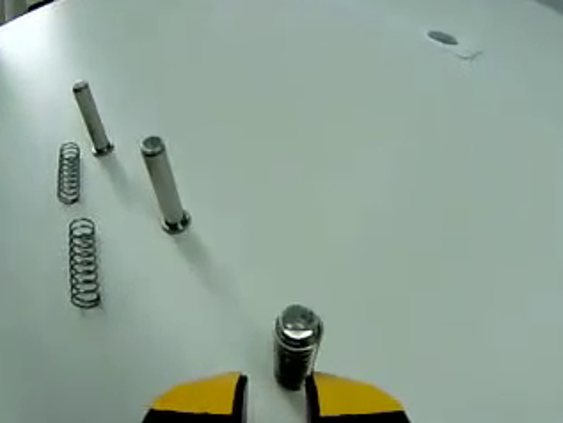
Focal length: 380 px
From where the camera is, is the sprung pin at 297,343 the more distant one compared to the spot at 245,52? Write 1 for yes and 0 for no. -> 0
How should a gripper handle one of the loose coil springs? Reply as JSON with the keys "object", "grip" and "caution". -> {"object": "loose coil spring", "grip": "pinch lightly across the sides of the coil", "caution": "avoid squeezing hard, as the thin wire could bend or the spring could slip away"}
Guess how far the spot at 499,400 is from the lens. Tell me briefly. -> Approximately 13.6 cm.
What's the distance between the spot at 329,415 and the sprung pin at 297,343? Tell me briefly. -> 2.7 cm or so.
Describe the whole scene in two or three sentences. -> Small metal parts stand or lie on a pale, smooth surface: two bare metal pins and two loose coil springs on the left, and a pin with a spring around it near the bottom. The yellow and black tips of a gripper reach in from the bottom edge, on either side of the spring-covered pin. A hole or dark oval mark shows in the surface at the upper right.
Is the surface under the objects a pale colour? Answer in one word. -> Yes
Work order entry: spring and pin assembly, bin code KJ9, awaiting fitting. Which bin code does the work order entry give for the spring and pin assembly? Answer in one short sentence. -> The bin code is KJ9.
